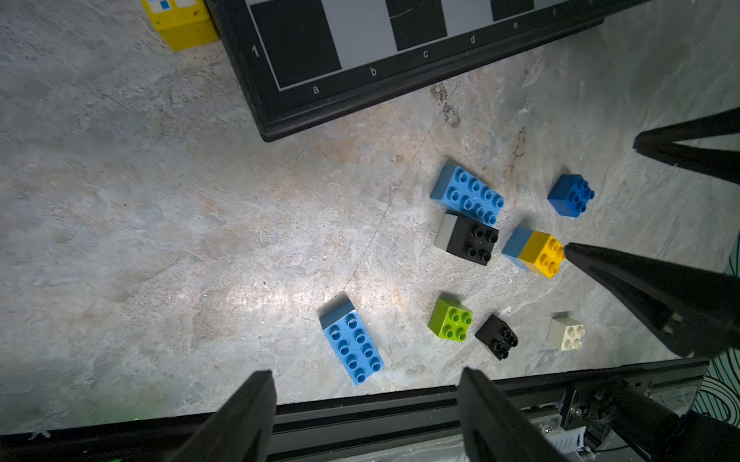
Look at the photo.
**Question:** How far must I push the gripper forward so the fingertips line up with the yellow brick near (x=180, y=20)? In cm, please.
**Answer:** approximately 11.1 cm

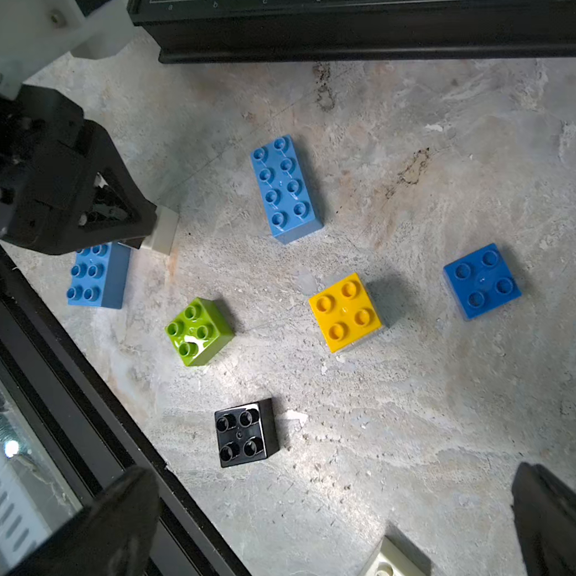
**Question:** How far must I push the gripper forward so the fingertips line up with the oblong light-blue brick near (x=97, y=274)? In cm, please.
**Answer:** approximately 17.7 cm

